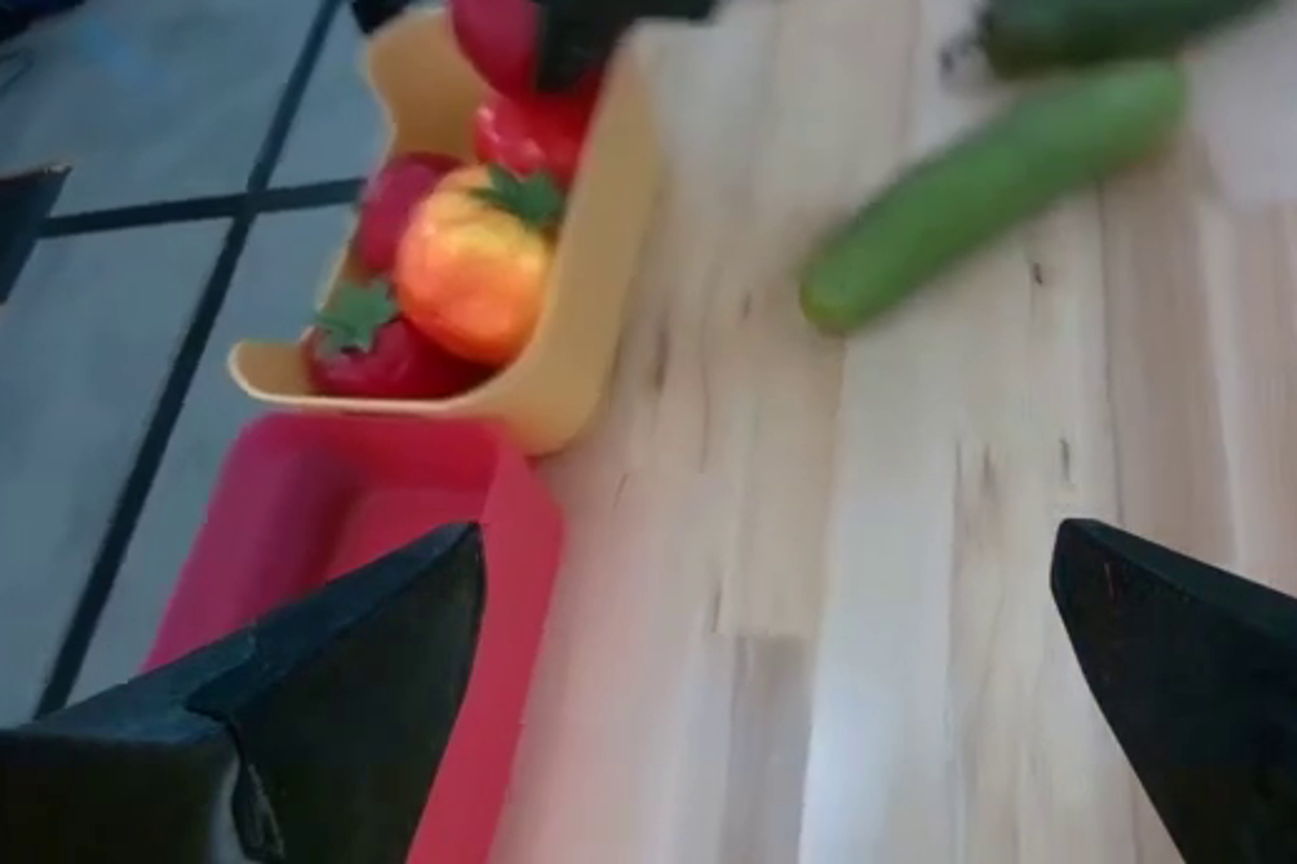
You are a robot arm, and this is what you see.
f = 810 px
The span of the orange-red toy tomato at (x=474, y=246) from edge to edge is fifty-five millimetres.
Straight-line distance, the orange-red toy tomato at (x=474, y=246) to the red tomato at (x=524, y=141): eighty-two millimetres.
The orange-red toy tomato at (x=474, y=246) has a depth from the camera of two hundred ninety-one millimetres.
